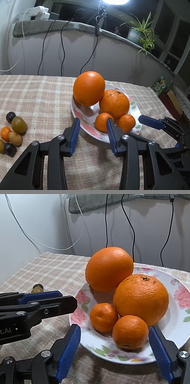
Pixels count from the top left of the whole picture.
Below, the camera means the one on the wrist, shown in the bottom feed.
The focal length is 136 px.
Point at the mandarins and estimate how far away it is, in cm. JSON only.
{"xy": [104, 317], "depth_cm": 16.2}
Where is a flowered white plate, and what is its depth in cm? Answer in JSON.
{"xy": [185, 327], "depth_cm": 14.6}
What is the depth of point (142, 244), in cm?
47.6
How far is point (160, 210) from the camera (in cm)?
36.0
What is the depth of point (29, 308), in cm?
9.5
